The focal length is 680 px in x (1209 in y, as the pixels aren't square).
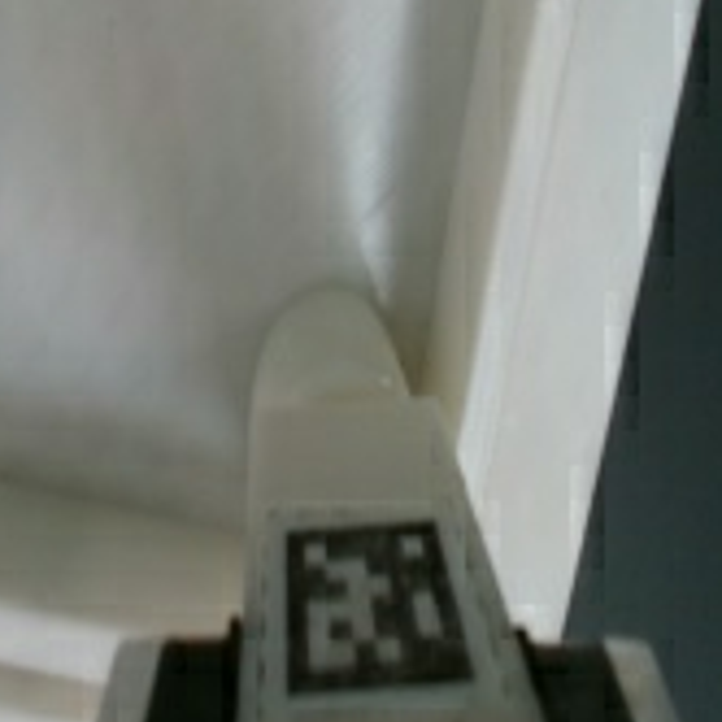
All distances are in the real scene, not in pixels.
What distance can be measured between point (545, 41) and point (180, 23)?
6.5 cm

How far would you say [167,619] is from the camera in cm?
12.7

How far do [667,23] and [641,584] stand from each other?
87 mm

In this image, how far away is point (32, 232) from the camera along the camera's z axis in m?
0.128

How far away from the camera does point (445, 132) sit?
0.137m

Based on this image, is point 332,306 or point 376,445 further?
point 332,306

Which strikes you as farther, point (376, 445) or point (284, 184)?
point (284, 184)

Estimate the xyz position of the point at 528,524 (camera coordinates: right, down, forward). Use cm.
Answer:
(3.1, 1.7, 12.9)

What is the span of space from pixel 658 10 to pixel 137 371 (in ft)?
0.335

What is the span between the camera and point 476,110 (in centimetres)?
13.2

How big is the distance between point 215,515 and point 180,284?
30 millimetres

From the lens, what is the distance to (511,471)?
0.415 feet

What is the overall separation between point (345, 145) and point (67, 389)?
0.204 feet

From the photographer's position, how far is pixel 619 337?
0.123m

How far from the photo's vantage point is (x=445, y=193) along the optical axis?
13.9 cm

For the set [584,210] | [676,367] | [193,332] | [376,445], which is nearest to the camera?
[376,445]

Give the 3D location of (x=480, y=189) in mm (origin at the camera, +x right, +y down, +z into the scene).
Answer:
(22, -18, 125)

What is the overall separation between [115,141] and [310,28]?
0.127 ft

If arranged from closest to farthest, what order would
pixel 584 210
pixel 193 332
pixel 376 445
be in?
pixel 376 445 → pixel 584 210 → pixel 193 332

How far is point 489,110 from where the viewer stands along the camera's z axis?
0.410 ft

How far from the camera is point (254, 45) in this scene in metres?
0.127

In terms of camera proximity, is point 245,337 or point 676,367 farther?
point 676,367

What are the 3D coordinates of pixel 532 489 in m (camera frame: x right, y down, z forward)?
(0.031, 0.013, 0.128)
